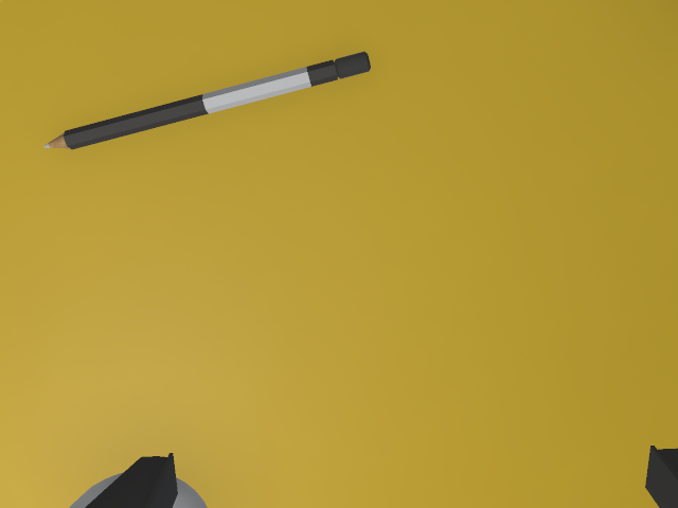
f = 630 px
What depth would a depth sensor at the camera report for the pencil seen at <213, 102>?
Maybe 23.3 cm.

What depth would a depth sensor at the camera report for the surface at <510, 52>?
Maybe 23.5 cm.

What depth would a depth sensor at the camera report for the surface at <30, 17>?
Maybe 23.0 cm.

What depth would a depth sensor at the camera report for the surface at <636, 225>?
Maybe 25.5 cm.

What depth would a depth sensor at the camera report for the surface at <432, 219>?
Maybe 25.4 cm.

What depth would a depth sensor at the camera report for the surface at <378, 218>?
Maybe 25.3 cm.

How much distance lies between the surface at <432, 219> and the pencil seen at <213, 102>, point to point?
They're about 9.6 cm apart.

